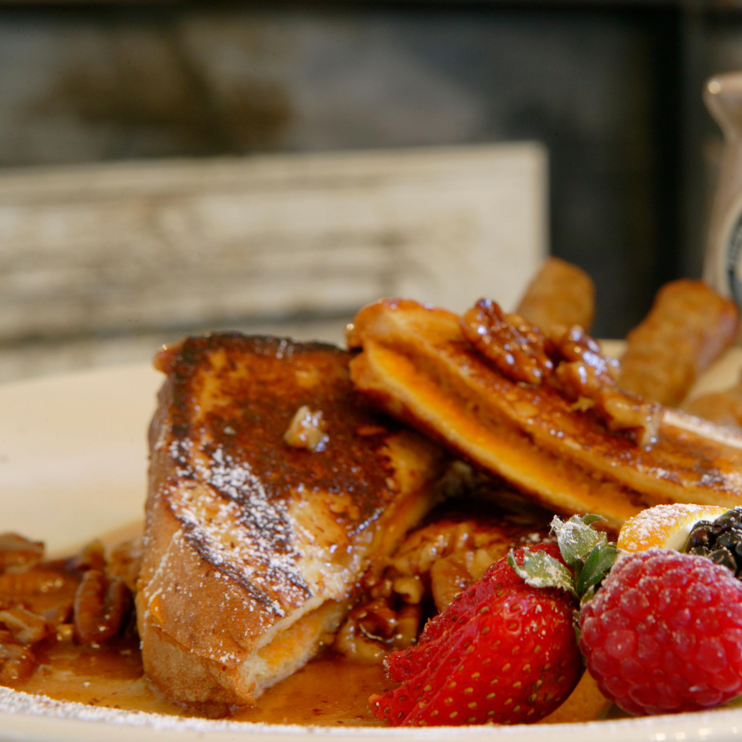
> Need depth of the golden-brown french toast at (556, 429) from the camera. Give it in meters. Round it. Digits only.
0.32
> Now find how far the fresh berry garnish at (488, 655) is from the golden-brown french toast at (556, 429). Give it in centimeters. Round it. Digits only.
8
